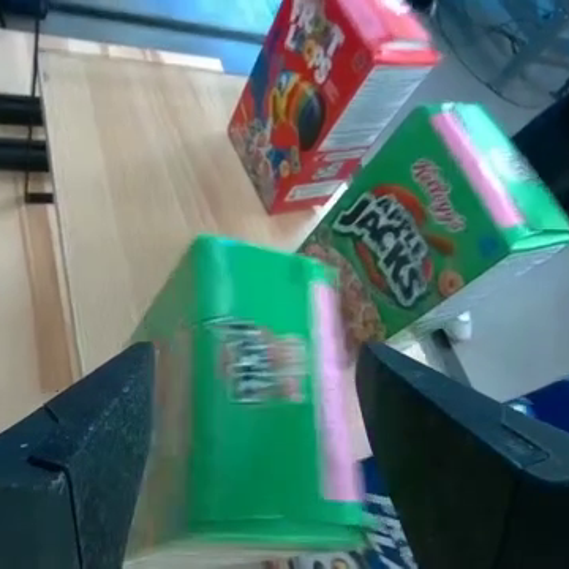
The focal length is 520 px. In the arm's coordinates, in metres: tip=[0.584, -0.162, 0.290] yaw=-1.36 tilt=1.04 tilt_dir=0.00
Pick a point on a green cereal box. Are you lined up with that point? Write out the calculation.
Green cereal box: at (261, 394)
Where the gripper would land if lowered straight down: (263, 373)
Error right in the image: about 0.000 m
Error up in the image: about -0.004 m
Image right, in the arm's axes = (cos(yaw), sin(yaw)) = (cos(-1.36), sin(-1.36)) = (0.209, -0.978)
Image up, in the arm's axes = (-sin(yaw), cos(yaw)) = (0.978, 0.209)
Move = error right * image right + error up * image up = 0.000 * (0.209, -0.978) + (-0.004) * (0.978, 0.209) = (-0.004, -0.001) m
Target = tip + move = (0.584, -0.162) + (-0.004, -0.001) = (0.580, -0.163) m
Length of the move = sqrt((-0.004)^2 + (-0.001)^2) = 0.004 m
Lined up (within 0.02 m)? 0.004 < 0.02, so yes
